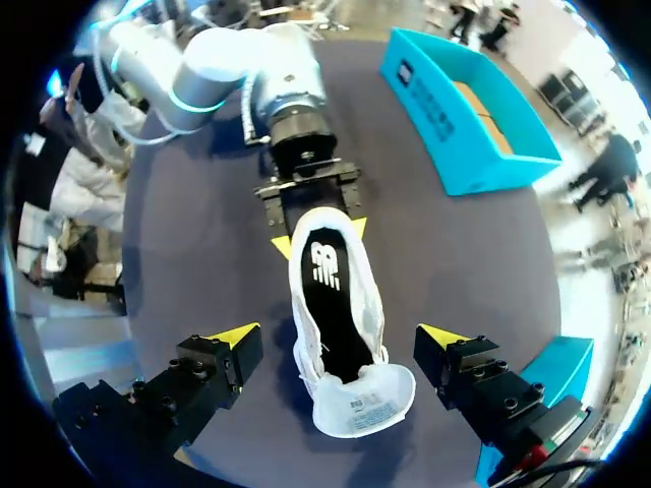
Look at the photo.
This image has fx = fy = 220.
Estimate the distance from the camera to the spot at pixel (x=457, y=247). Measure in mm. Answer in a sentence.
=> The spot at pixel (x=457, y=247) lies at roughly 320 mm from the camera.
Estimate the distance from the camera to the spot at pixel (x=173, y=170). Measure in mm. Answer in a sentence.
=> The spot at pixel (x=173, y=170) lies at roughly 301 mm from the camera.
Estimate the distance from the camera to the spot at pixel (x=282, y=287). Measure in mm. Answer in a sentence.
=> The spot at pixel (x=282, y=287) lies at roughly 286 mm from the camera.
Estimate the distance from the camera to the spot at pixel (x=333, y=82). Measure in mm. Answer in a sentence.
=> The spot at pixel (x=333, y=82) lies at roughly 366 mm from the camera.
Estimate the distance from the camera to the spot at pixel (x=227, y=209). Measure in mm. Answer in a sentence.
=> The spot at pixel (x=227, y=209) lies at roughly 298 mm from the camera.
